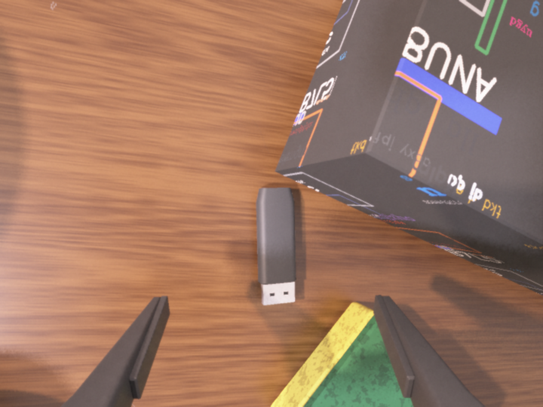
lens-to-plug seen at (x=276, y=245) distance ... 166 millimeters
Euclidean distance the point at (x=357, y=332) to the plug seen at (x=276, y=245) ... 50 millimeters
the point at (x=23, y=321) depth from viewpoint ... 146 millimeters
straight-line distance the point at (x=415, y=62) to the point at (x=148, y=39) ... 105 millimeters
the point at (x=253, y=158) depth ... 171 millimeters
camera range to the point at (x=173, y=31) ... 160 millimeters
camera proximity the point at (x=148, y=39) vs the point at (x=415, y=62) ... The point at (x=415, y=62)
